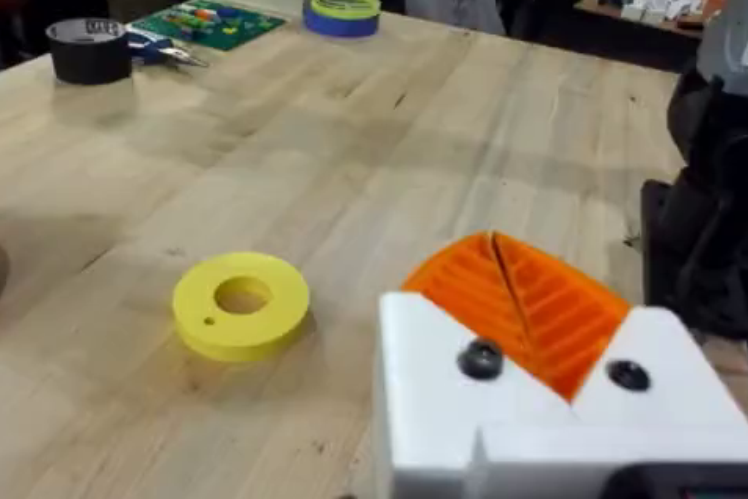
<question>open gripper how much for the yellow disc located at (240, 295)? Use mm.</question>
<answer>85 mm</answer>
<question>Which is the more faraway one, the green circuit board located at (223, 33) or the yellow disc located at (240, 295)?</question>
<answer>The green circuit board</answer>
